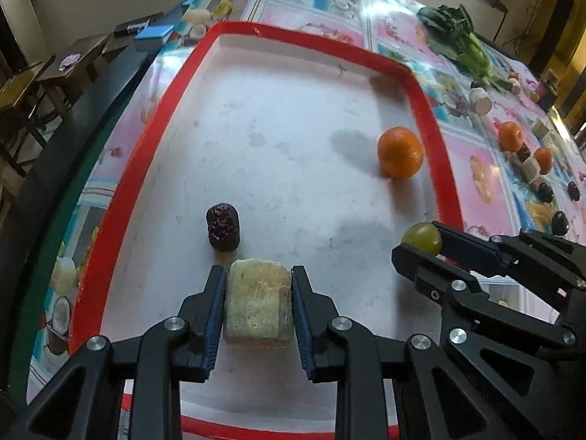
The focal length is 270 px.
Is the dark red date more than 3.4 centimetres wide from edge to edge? nope
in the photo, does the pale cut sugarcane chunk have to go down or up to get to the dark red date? up
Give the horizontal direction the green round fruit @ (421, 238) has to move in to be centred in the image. left
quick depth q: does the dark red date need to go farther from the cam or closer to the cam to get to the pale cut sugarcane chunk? closer
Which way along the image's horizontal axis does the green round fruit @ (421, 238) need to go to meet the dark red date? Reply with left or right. left
